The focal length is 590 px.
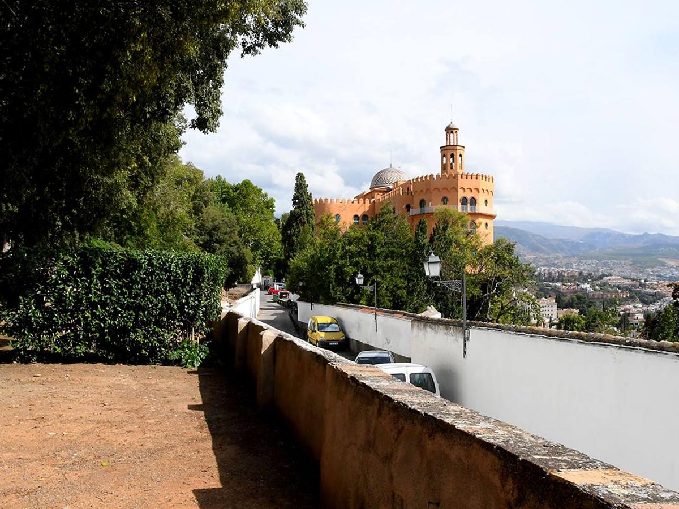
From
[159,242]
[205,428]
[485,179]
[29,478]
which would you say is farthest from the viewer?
[485,179]

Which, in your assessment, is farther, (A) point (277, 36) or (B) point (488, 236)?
(B) point (488, 236)

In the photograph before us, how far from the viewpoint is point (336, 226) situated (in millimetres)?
51836

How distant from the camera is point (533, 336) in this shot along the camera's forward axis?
1233 centimetres

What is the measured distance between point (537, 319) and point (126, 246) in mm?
30402

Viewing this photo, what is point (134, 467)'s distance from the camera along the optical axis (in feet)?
20.9

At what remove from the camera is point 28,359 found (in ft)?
40.7

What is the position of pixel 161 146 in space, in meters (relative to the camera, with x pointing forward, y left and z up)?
(15.24, 4.59, 2.78)

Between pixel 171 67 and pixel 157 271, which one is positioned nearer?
pixel 171 67

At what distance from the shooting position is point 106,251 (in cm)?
1294

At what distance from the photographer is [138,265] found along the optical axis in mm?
13007

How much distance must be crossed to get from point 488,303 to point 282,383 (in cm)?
3616

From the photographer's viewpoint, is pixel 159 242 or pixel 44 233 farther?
pixel 159 242

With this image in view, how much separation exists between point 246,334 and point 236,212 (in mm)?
66440

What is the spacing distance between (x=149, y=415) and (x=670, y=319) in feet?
81.2

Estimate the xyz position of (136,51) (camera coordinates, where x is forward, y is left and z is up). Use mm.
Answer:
(10060, 3447, 3459)

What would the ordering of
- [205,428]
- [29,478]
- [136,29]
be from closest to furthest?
[29,478] → [205,428] → [136,29]

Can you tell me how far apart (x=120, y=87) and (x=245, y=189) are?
229 feet

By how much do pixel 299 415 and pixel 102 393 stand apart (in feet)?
15.6

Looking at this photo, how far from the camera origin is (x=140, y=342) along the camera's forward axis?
12974 millimetres

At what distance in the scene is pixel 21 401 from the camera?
921 centimetres

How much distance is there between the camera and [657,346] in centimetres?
895

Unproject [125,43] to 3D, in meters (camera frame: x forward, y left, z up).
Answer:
(9.97, 3.60, 3.55)
